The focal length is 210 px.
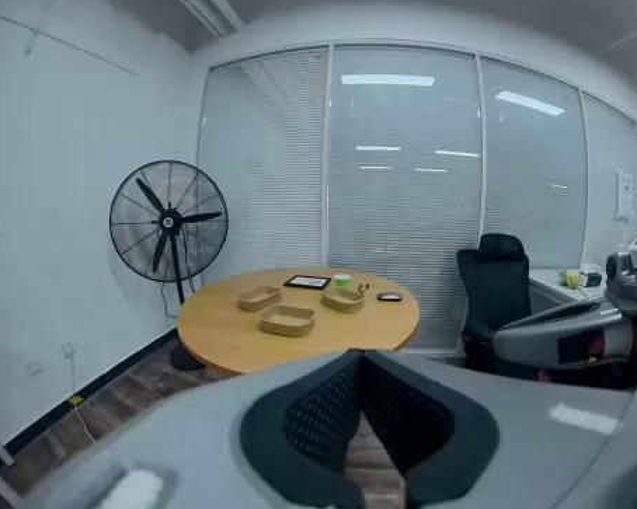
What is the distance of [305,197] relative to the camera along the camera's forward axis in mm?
1435

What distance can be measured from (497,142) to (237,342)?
178.7 centimetres

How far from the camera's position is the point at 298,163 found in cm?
140.3

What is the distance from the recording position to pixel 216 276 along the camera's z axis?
5.712ft

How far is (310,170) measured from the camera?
4.562ft

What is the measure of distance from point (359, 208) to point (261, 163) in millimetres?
783

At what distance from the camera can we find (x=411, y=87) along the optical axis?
1.107 m

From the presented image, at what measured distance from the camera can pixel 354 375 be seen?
3.84 inches

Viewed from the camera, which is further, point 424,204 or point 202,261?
point 202,261

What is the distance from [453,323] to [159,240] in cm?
210.2

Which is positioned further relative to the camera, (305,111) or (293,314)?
(305,111)

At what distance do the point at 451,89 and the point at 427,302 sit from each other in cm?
153.0

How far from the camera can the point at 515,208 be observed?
1.048 meters

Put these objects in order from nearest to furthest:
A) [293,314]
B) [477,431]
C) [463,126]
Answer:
[477,431] → [293,314] → [463,126]

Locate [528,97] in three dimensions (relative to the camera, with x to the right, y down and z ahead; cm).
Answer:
(146.8, -116.6, 84.2)

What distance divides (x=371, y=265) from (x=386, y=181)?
22.71 inches

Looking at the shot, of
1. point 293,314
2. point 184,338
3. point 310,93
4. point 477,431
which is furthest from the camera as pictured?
point 310,93

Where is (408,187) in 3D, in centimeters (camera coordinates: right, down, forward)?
(57.7, -44.1, 124.8)

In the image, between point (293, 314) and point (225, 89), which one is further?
point (225, 89)

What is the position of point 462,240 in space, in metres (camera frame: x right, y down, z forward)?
(0.954, -0.091, 1.211)

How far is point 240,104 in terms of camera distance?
4.676 ft

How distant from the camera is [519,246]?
0.914m

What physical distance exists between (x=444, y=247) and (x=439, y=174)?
1.613 feet
